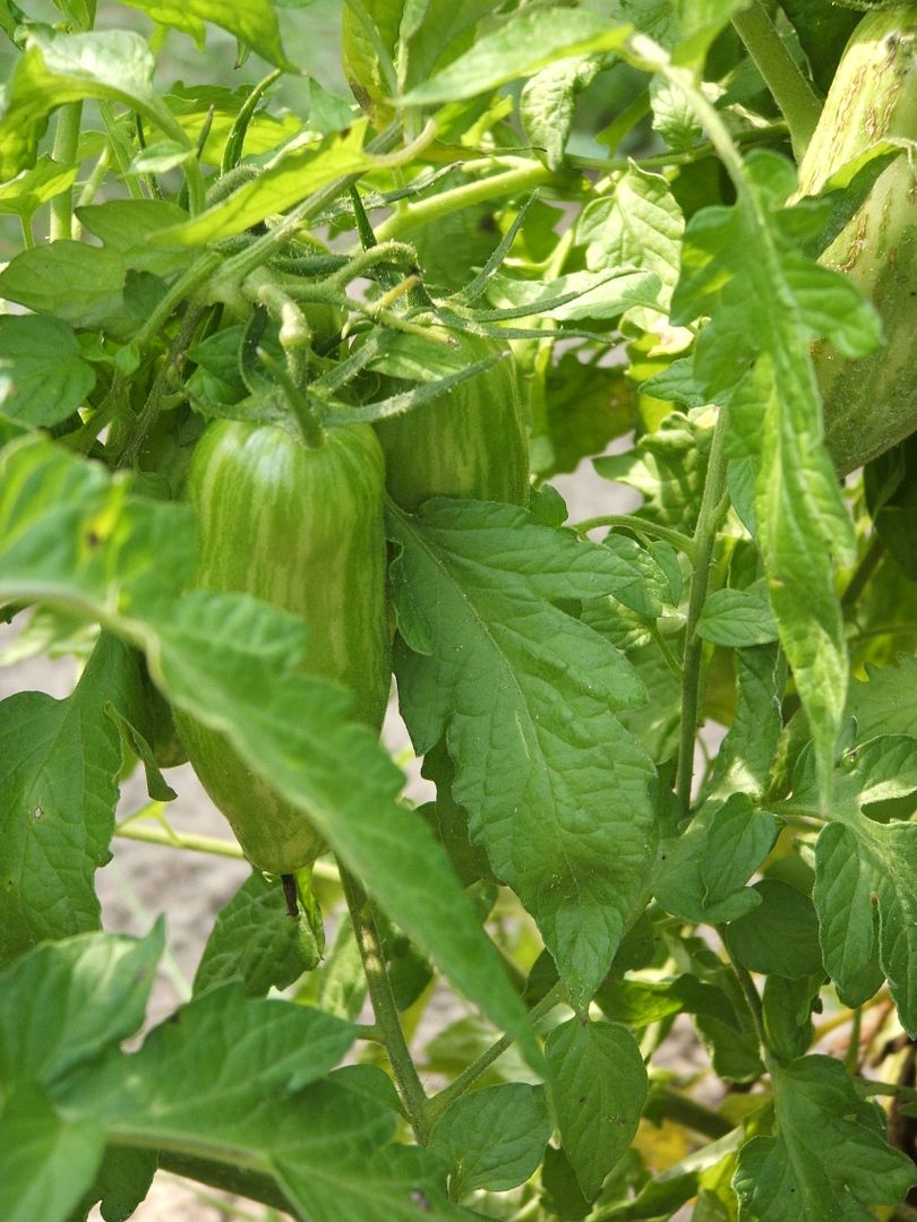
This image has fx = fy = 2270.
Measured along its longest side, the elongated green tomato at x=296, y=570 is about 4 inches.
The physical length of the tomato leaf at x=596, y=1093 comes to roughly 2 inches.
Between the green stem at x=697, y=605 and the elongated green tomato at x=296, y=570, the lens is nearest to the elongated green tomato.
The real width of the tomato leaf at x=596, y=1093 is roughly 1 inch.
